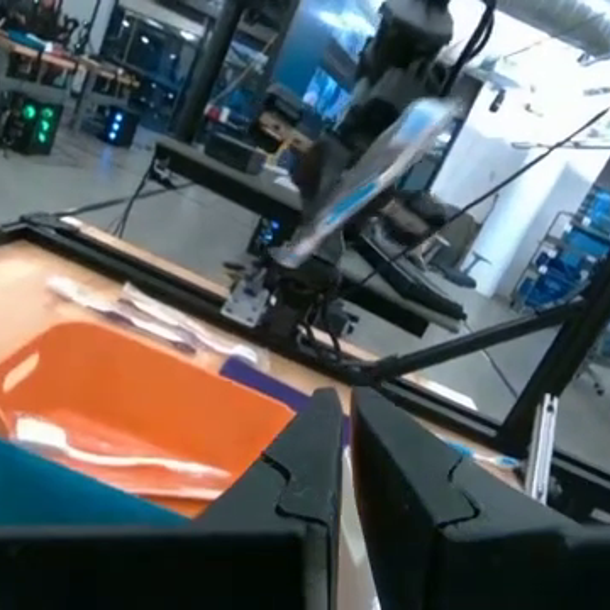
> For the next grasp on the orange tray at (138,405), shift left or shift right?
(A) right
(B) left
(B)
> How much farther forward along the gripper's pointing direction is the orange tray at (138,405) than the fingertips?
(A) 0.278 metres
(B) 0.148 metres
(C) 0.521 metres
(A)
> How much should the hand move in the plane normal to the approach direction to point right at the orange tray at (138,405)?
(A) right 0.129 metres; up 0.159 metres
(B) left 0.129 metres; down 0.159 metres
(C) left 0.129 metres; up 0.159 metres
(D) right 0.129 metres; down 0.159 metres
(B)
